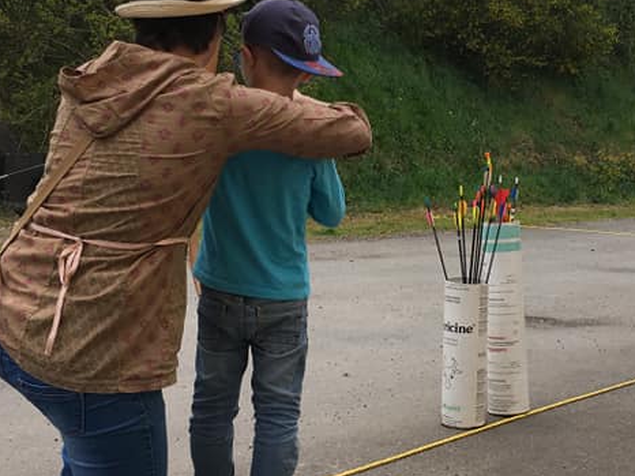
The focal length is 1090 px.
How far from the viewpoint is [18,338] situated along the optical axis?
9.03 ft

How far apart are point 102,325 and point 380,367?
3.31 metres

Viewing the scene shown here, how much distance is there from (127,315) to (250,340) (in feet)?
1.83

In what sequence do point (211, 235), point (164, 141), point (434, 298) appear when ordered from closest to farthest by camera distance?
1. point (164, 141)
2. point (211, 235)
3. point (434, 298)

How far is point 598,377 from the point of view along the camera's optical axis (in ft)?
18.4

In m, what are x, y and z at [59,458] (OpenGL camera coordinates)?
(-0.97, -0.83, -4.22)

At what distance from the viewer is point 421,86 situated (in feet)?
79.5

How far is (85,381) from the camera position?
272cm

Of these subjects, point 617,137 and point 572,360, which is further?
point 617,137

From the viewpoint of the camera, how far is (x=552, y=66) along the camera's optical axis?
27.5m

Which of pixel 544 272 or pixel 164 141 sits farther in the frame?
pixel 544 272

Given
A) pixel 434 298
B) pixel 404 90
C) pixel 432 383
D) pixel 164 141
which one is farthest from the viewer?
pixel 404 90

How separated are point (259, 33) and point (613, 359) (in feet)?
12.2

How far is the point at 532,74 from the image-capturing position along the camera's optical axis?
27265mm

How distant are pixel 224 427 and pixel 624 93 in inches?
1112

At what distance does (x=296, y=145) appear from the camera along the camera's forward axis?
9.45ft

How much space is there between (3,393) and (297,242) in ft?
8.42

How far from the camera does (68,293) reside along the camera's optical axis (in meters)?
2.72

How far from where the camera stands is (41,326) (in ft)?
8.96

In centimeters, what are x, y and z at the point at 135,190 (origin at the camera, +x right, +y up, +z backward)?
(-45, 12, -275)

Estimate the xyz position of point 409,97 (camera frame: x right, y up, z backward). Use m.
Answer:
(2.02, 3.08, -23.70)

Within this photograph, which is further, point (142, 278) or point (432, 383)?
point (432, 383)

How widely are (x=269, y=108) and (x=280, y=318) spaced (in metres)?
0.68
